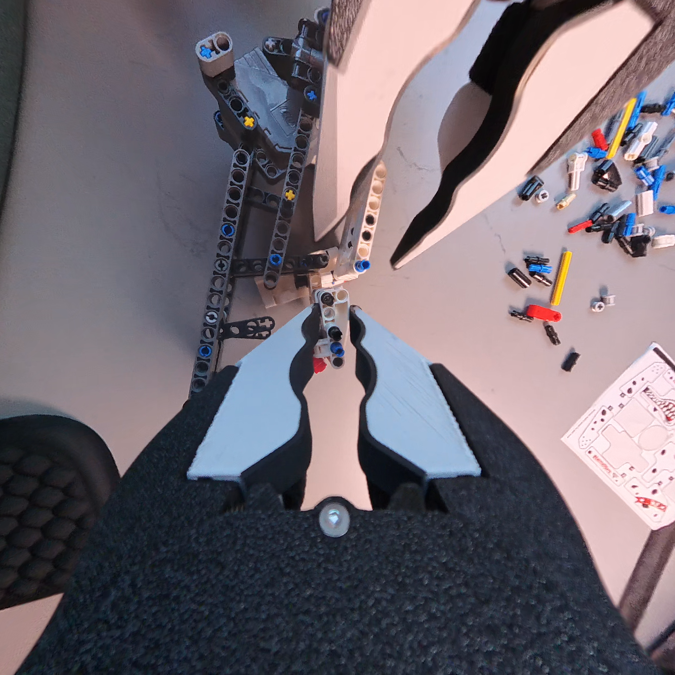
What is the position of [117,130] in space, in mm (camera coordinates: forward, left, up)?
(176, 137, 129)

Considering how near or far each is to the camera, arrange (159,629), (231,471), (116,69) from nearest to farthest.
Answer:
1. (159,629)
2. (231,471)
3. (116,69)

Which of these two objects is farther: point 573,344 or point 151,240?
point 573,344

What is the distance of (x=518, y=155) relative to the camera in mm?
99

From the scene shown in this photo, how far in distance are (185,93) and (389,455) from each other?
0.237 meters

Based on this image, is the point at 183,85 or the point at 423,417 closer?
the point at 423,417

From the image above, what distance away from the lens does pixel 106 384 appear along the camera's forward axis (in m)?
0.196

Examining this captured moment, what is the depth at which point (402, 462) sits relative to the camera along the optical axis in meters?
0.066

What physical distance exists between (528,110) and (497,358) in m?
0.170

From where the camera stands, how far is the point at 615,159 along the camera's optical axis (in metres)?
0.205

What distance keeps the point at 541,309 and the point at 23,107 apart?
1.187 ft

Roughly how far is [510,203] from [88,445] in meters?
0.338

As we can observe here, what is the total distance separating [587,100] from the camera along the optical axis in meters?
0.087

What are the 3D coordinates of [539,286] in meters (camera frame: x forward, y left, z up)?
(0.214, -0.153, 0.039)

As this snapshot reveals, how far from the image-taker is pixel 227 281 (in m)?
0.135

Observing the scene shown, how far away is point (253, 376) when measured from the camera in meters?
0.090

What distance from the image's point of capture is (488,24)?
0.611ft
